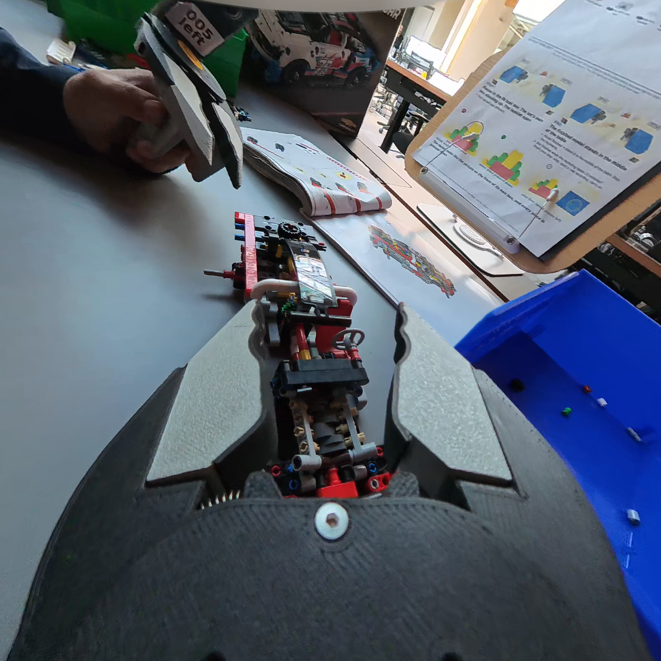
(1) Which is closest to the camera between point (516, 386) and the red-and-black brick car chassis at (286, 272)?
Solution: The red-and-black brick car chassis at (286, 272).
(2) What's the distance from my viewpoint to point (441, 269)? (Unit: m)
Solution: Approx. 0.424 m.
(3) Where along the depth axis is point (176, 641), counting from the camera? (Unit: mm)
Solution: Approx. 37 mm.
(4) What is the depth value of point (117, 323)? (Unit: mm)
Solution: Approx. 191 mm.
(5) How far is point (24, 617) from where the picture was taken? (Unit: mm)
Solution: Approx. 101 mm.
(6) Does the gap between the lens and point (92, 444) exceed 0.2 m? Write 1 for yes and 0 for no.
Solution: 0
